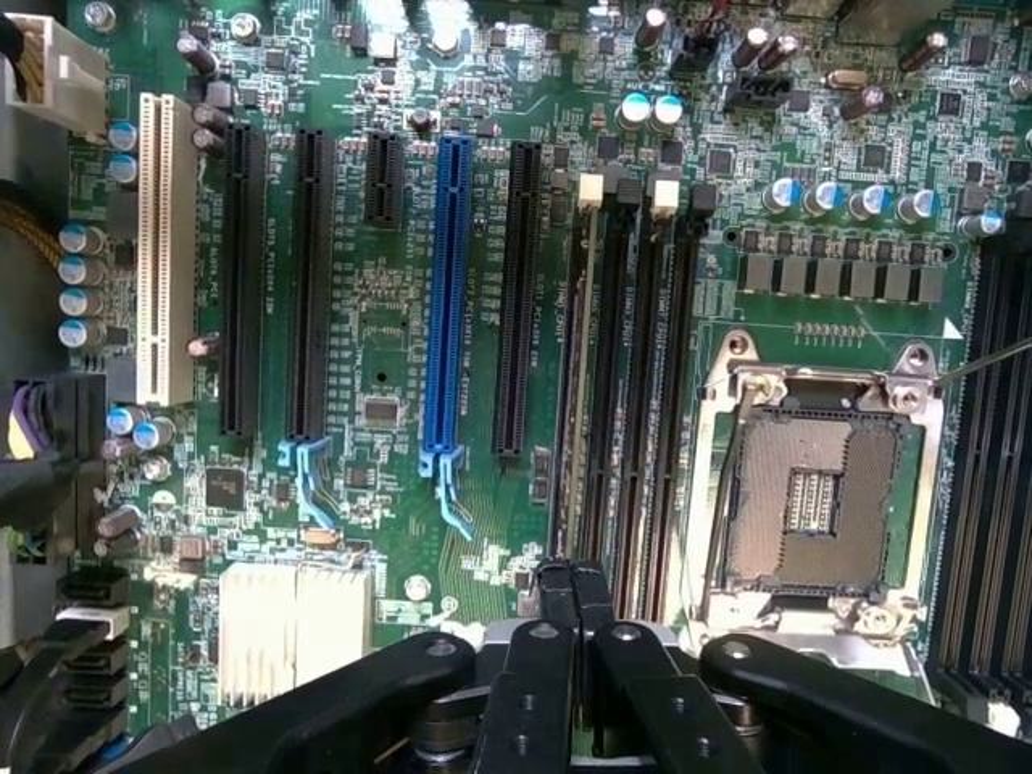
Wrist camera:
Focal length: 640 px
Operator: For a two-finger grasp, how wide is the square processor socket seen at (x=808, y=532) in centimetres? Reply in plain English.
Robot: roughly 4.8 cm
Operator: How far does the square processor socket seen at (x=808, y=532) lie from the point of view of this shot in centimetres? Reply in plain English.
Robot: Close to 19.6 cm.
